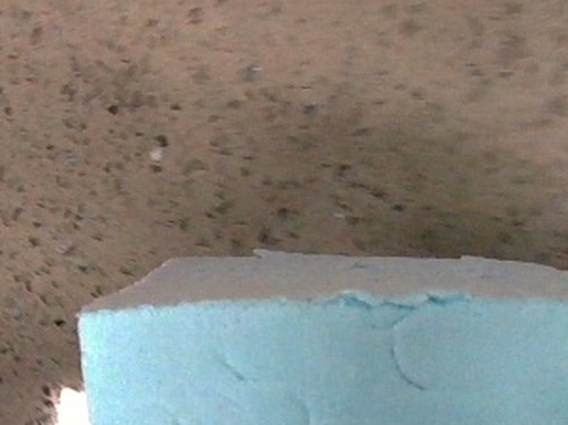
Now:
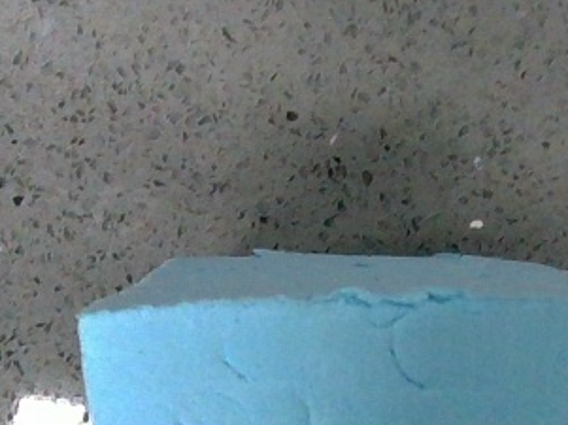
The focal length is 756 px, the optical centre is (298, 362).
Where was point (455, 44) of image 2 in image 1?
out of view
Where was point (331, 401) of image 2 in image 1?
moved
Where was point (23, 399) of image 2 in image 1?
out of view
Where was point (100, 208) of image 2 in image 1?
out of view
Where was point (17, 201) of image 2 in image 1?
out of view
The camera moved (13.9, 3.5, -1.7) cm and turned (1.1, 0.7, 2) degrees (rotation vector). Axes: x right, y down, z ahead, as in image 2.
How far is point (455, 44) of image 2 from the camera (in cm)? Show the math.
Same point in image 1: out of view, so can't triangulate
Depth ≈ 18.7 cm
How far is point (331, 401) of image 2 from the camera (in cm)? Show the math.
Same point in image 1: it moved, so can't triangulate
Depth ≈ 6.6 cm
